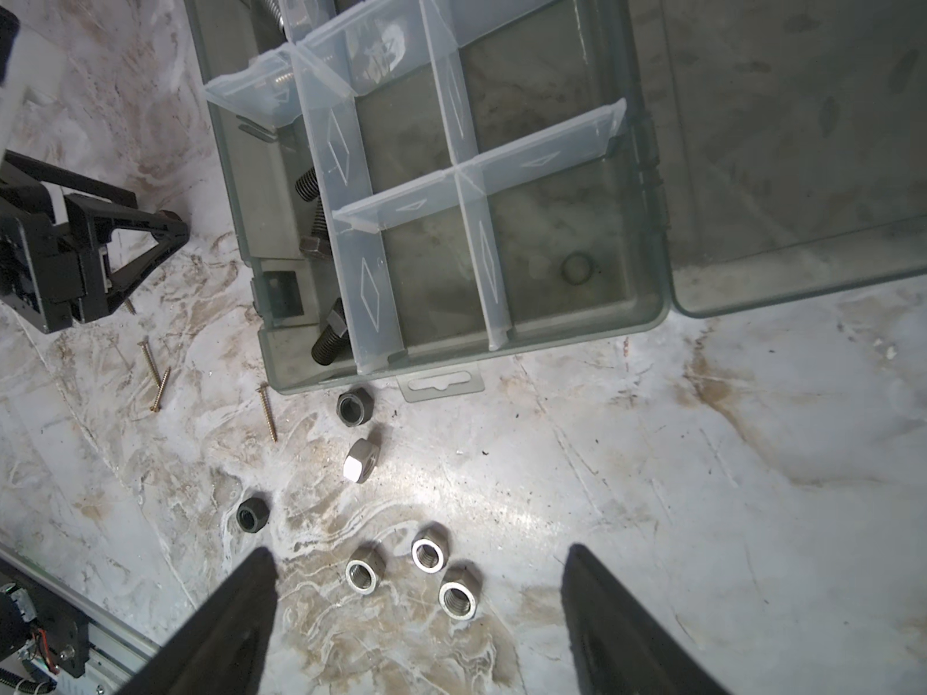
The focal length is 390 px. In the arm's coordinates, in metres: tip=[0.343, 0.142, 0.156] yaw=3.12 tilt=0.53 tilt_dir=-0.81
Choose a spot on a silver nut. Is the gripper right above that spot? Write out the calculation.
Silver nut: pixel (364, 450)
Where the gripper would land: (510, 415)
Offset right in the image ≈ -0.086 m
Offset up in the image ≈ -0.024 m
Image right, in the arm's axes = (cos(yaw), sin(yaw)) = (cos(3.12), sin(3.12)) = (-1.000, 0.022)
Image up, in the arm's axes = (-sin(yaw), cos(yaw)) = (-0.022, -1.000)
Move = offset right · image right + offset up · image up = -0.086 · (-1.000, 0.022) + (-0.024) · (-0.022, -1.000) = (0.087, 0.022) m
New position = tip + move = (0.343, 0.142) + (0.087, 0.022) = (0.430, 0.164) m
Length of the move = √(0.087² + 0.022²) = 0.090 m
Lined up (within 0.02 m)? 0.090 ≥ 0.02, so no
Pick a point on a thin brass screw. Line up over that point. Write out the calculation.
Thin brass screw: pixel (272, 430)
Where the gripper would land: (510, 415)
Offset right in the image ≈ -0.170 m
Offset up in the image ≈ -0.027 m
Image right, in the arm's axes = (cos(yaw), sin(yaw)) = (cos(3.12), sin(3.12)) = (-1.000, 0.022)
Image up, in the arm's axes = (-sin(yaw), cos(yaw)) = (-0.022, -1.000)
Move = offset right · image right + offset up · image up = -0.170 · (-1.000, 0.022) + (-0.027) · (-0.022, -1.000) = (0.171, 0.023) m
New position = tip + move = (0.343, 0.142) + (0.171, 0.023) = (0.514, 0.165) m
Length of the move = √(0.171² + 0.023²) = 0.173 m
Lined up before moving (within 0.02 m)? 0.173 ≥ 0.02, so no
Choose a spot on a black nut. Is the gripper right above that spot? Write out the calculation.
Black nut: pixel (356, 403)
Where the gripper would land: (510, 415)
Offset right in the image ≈ -0.099 m
Offset up in the image ≈ -0.001 m
Image right, in the arm's axes = (cos(yaw), sin(yaw)) = (cos(3.12), sin(3.12)) = (-1.000, 0.022)
Image up, in the arm's axes = (-sin(yaw), cos(yaw)) = (-0.022, -1.000)
Move = offset right · image right + offset up · image up = -0.099 · (-1.000, 0.022) + (-0.001) · (-0.022, -1.000) = (0.099, -0.001) m
New position = tip + move = (0.343, 0.142) + (0.099, -0.001) = (0.442, 0.141) m
Length of the move = √(0.099² + (-0.001)²) = 0.099 m
Lined up (within 0.02 m)? 0.099 ≥ 0.02, so no
